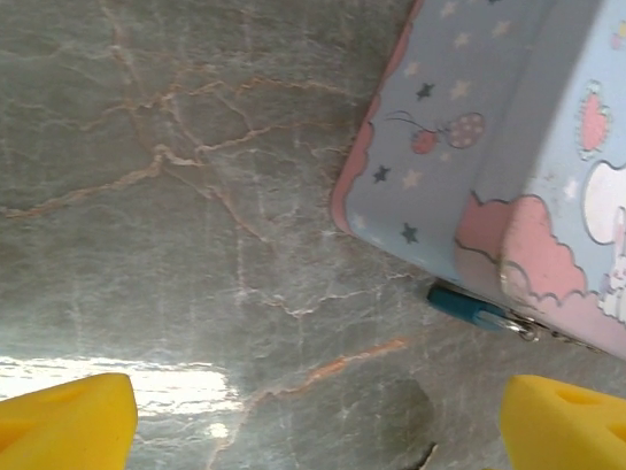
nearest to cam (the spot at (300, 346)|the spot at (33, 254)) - the spot at (33, 254)
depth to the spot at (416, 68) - 15 cm
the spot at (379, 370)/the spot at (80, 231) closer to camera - the spot at (80, 231)
